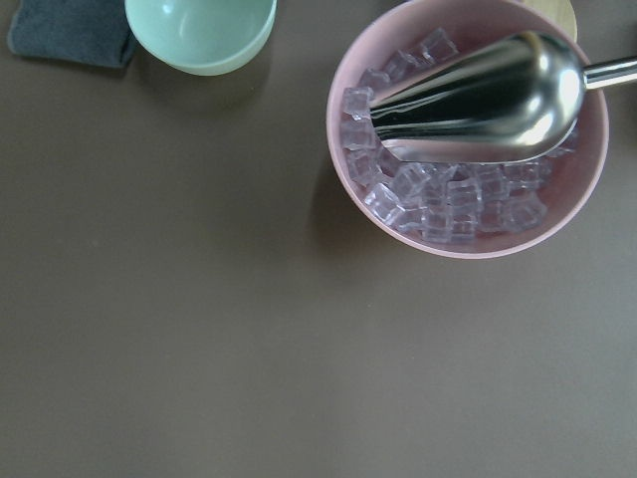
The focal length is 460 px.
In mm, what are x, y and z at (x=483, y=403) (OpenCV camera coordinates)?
(141, 143, 397)

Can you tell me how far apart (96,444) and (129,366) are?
0.074 m

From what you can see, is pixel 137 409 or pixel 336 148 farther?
pixel 137 409

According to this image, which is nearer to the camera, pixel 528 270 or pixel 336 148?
pixel 336 148

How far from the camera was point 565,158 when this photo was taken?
1.173 ft

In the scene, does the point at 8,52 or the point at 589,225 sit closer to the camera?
the point at 589,225

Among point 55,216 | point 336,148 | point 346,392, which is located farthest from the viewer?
point 55,216

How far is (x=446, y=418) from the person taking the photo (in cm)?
39.7

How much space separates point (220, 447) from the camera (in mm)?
406

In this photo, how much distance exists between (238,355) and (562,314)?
28.9cm

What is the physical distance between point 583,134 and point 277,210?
257mm

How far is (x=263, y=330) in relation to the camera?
417 millimetres

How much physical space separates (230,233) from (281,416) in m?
0.171

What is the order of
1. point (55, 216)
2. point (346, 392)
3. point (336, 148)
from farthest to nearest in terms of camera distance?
point (55, 216)
point (346, 392)
point (336, 148)

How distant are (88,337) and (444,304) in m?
0.327

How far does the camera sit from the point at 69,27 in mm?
462

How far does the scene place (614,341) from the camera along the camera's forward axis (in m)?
0.396

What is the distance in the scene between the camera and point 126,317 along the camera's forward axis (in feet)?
1.398

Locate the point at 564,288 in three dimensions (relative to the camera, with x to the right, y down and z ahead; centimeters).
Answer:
(21.6, 4.5, 40.5)

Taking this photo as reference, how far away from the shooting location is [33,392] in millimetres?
422

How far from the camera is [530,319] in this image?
0.403 metres

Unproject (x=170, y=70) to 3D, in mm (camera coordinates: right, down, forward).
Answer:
(-147, -165, 455)

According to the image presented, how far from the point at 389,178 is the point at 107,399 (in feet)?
1.046
